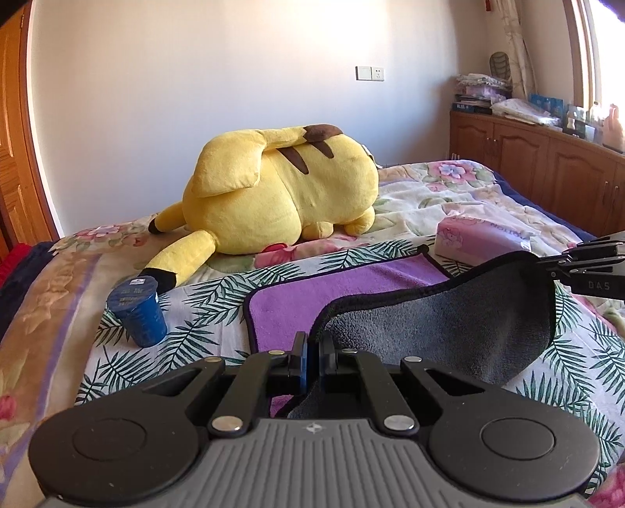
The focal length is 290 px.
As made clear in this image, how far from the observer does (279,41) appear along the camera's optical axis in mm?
1116

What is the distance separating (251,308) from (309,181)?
27.1 cm

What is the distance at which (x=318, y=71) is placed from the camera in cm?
125.4

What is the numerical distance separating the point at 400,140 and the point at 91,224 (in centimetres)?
188.2

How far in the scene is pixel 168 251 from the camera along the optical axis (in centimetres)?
41.1

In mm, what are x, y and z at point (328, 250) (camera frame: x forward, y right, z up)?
(509, 23, 36)

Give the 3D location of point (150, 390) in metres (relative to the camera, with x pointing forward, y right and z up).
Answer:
(0.069, -0.048, -0.035)

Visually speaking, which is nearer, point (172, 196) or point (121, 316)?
point (121, 316)

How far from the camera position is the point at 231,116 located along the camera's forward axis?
1.260 m

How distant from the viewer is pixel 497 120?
1.198m

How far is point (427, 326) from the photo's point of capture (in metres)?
0.181

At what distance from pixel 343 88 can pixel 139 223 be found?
1241 millimetres

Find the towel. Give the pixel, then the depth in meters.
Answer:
(441, 317), 0.189 meters

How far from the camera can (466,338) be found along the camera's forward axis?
190 millimetres

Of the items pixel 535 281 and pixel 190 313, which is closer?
pixel 535 281

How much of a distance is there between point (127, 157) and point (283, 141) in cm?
119.1

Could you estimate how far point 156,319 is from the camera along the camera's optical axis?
299 millimetres

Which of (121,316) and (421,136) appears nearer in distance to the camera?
(121,316)
